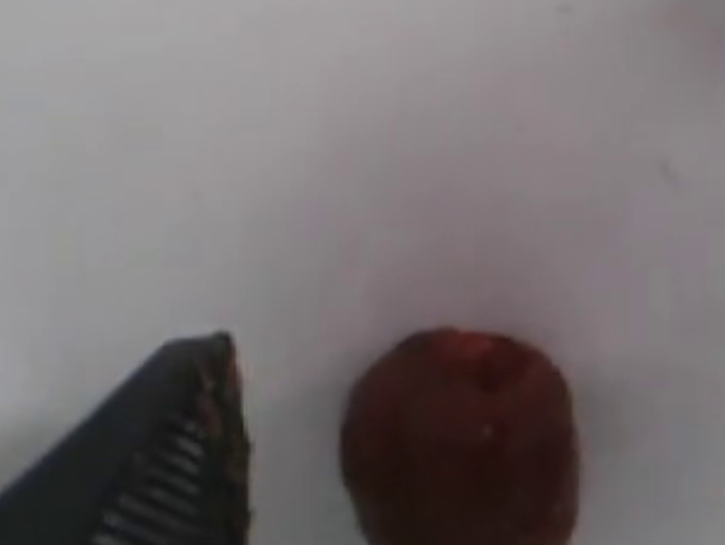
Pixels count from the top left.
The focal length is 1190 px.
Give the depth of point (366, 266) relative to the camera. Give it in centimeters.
Around 13.8 centimeters.
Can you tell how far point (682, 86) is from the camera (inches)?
Close to 4.9 inches.
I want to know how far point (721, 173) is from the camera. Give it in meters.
Roughly 0.129 meters from the viewpoint.
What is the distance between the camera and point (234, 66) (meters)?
About 0.130 meters from the camera.
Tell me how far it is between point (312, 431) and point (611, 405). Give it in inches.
Just about 1.4 inches.
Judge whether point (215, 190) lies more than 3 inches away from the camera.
yes
